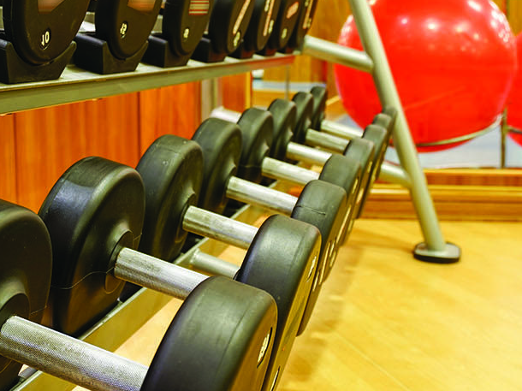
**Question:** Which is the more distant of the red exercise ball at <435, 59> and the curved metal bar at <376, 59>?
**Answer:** the red exercise ball

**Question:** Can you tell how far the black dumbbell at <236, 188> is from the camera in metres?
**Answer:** ~1.49 m

